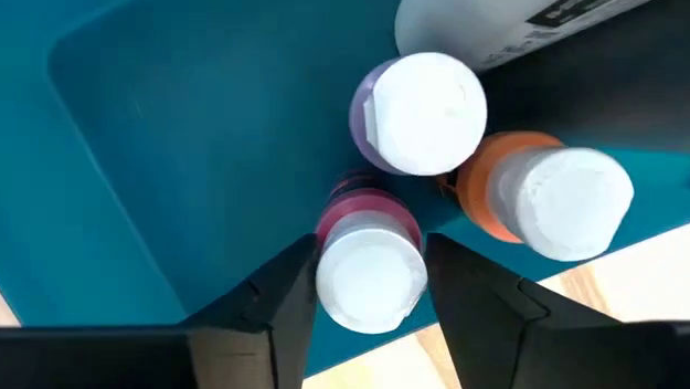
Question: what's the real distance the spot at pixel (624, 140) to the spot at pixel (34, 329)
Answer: 132 millimetres.

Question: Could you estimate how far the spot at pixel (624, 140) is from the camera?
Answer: 101 millimetres.

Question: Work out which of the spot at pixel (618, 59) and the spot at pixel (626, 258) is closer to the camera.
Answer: The spot at pixel (618, 59).

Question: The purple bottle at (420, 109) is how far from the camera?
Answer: 77 millimetres.

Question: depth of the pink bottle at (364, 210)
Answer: 102 millimetres.

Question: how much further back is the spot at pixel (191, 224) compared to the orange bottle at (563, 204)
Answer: 109 millimetres.

